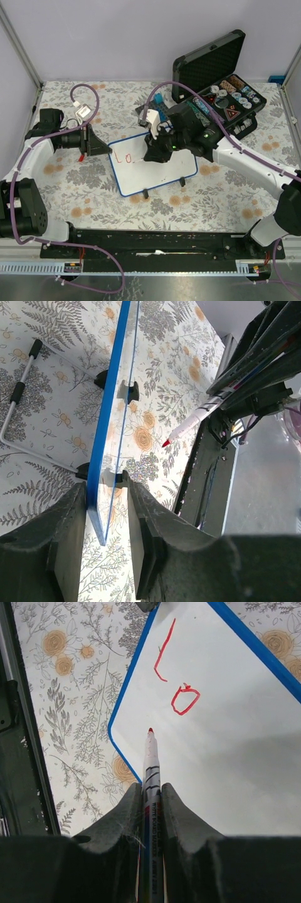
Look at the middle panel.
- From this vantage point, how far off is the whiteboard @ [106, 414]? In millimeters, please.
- The depth is 145 millimeters.
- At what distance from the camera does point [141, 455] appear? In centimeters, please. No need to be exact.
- Roughly 43 centimeters from the viewpoint.
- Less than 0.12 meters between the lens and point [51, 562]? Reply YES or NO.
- YES
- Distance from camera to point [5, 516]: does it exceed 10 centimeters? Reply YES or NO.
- YES
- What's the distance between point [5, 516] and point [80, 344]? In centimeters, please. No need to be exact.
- It's about 27 centimeters.
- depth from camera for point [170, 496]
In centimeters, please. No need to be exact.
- It's 46 centimeters away.
